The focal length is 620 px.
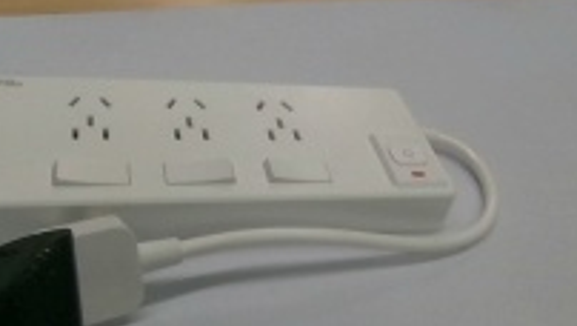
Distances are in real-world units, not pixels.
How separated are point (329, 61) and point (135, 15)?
127 millimetres

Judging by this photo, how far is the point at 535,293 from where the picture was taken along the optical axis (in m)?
0.286

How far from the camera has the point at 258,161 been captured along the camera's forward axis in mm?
278

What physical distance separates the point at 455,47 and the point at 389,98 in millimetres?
146

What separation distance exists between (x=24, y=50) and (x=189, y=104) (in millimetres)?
118

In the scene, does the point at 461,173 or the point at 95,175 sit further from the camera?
the point at 461,173

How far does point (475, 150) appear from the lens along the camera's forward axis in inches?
14.44

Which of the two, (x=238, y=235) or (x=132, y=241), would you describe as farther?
(x=238, y=235)

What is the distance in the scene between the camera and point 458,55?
45.3cm

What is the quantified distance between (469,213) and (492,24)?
0.244 meters

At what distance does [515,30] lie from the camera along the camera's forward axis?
50.7 cm

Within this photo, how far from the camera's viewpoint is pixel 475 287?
0.923ft

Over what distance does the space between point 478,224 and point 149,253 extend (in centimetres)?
16.5

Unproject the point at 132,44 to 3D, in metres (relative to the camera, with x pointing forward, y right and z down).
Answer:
(0.377, -0.093, -0.070)

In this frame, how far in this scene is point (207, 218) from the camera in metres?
0.260

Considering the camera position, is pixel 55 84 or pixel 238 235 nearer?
pixel 238 235

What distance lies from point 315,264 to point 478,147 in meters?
0.150

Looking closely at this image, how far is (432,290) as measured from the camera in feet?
0.899

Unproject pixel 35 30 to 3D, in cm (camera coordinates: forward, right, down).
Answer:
(36.9, -14.8, -7.7)

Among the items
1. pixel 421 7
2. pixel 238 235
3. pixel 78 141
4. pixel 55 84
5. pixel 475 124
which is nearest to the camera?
pixel 238 235

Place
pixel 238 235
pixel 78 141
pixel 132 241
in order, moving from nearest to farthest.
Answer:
1. pixel 132 241
2. pixel 238 235
3. pixel 78 141

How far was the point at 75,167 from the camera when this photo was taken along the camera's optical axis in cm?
25.0

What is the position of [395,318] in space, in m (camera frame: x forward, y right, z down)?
(0.258, 0.045, 0.066)
